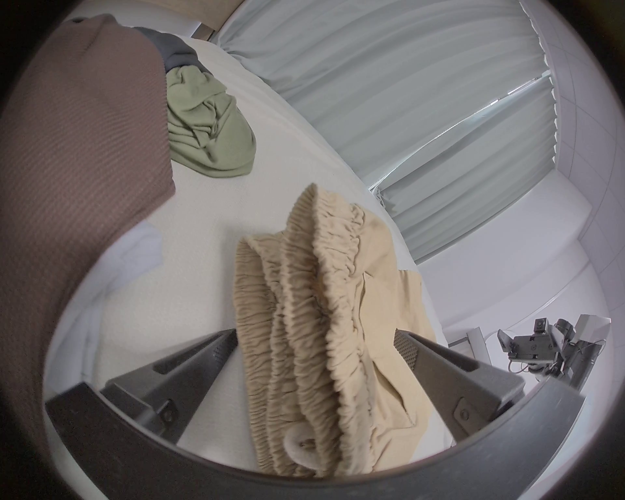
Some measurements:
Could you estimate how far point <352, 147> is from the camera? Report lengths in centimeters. roughly 101.8 cm
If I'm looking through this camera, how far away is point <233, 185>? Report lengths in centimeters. roughly 12.8 cm
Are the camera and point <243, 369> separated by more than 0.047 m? yes
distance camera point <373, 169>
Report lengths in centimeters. roughly 113.5 cm
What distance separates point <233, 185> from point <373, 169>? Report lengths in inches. roughly 49.4 in
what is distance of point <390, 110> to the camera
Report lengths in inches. roughly 31.7 in
